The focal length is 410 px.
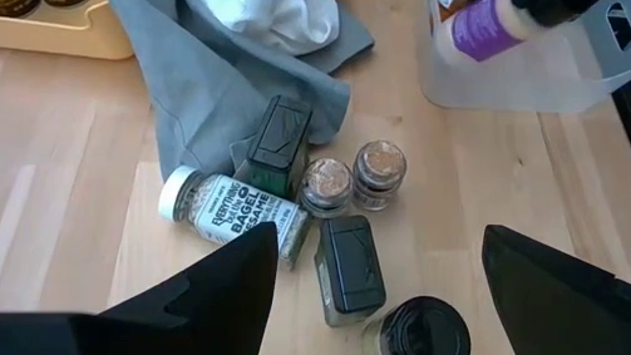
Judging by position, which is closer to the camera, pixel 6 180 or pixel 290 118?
pixel 290 118

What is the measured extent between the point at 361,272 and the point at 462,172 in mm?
176

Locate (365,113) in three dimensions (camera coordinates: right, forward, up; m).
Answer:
(0.049, 0.388, 0.061)

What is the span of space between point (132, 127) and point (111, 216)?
0.275 ft

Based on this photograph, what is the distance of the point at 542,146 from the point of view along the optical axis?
383mm

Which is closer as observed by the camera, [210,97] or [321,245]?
[321,245]

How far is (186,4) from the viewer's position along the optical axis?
12.85 inches

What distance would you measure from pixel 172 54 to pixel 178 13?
0.05m

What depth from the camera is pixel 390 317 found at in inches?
8.55

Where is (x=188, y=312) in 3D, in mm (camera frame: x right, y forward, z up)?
(-19, 63, -21)

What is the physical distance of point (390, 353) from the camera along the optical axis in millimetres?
205

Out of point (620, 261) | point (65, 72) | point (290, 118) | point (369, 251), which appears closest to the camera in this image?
point (369, 251)

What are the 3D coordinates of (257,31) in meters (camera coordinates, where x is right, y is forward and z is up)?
(-0.045, 0.320, 0.115)

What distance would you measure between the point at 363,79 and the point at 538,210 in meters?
0.20

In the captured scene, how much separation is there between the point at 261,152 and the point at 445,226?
0.571 ft

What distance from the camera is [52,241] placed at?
32.3 cm

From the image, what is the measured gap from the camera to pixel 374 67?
41.2 centimetres

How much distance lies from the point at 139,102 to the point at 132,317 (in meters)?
0.36

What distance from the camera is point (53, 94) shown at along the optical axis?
1.243 ft

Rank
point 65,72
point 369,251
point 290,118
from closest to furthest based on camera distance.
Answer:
point 369,251 < point 290,118 < point 65,72

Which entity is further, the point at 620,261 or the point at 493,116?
the point at 493,116

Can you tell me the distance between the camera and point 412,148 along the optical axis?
0.37 meters

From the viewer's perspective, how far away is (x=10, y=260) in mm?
316
